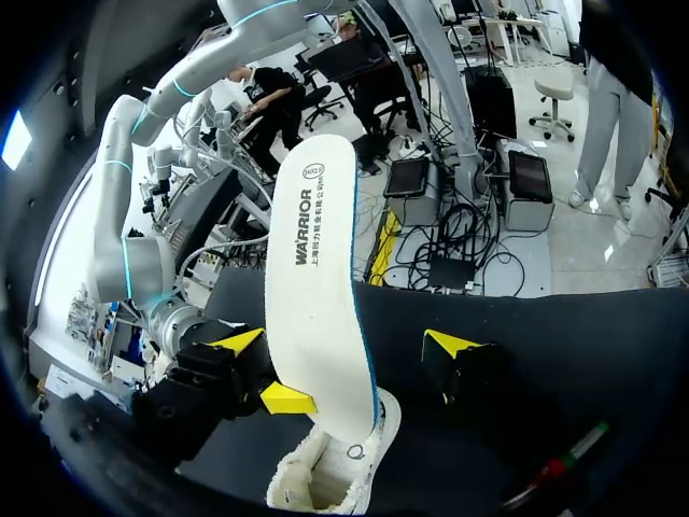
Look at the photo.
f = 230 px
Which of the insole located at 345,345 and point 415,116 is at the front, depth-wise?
insole located at 345,345
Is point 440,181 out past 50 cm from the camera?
yes
